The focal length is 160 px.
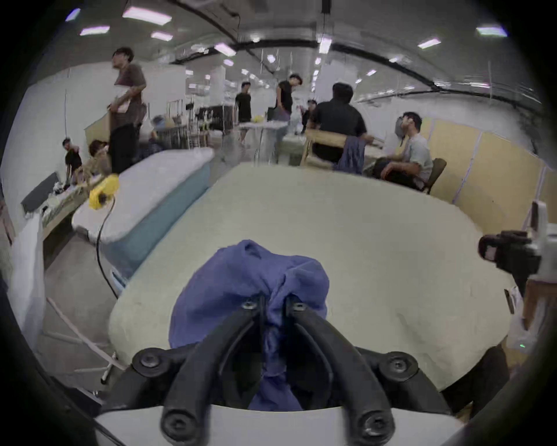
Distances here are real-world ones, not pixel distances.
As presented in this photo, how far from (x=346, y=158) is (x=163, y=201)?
4.091 feet

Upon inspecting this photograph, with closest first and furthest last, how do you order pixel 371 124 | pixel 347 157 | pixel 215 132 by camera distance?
pixel 347 157 → pixel 215 132 → pixel 371 124

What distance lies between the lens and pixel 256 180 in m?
0.839

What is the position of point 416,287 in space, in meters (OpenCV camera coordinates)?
(0.407, 0.189, 0.354)

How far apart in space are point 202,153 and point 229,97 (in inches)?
277.90

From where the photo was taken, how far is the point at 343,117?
3.769ft

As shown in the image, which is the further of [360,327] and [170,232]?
[170,232]

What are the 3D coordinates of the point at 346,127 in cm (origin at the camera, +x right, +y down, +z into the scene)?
(57.2, -81.7, 117.7)

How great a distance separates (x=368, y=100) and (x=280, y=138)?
606.6cm

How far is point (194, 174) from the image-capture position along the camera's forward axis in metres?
0.563

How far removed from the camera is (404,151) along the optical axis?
131.0 centimetres

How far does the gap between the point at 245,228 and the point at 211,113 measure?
6420mm

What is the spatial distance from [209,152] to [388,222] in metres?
0.861

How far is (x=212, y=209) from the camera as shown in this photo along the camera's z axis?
60.0 cm

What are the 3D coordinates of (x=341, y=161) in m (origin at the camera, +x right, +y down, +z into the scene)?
(0.502, -0.504, 1.201)

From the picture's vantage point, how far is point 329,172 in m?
1.026

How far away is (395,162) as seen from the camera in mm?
1239

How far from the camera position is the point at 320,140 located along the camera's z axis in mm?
1203

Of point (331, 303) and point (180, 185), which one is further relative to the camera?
point (180, 185)

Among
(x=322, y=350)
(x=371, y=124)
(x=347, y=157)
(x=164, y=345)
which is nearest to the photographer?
(x=322, y=350)

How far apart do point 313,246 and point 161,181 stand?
529mm

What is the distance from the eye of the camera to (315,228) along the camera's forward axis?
550mm

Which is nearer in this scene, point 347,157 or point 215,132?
point 347,157
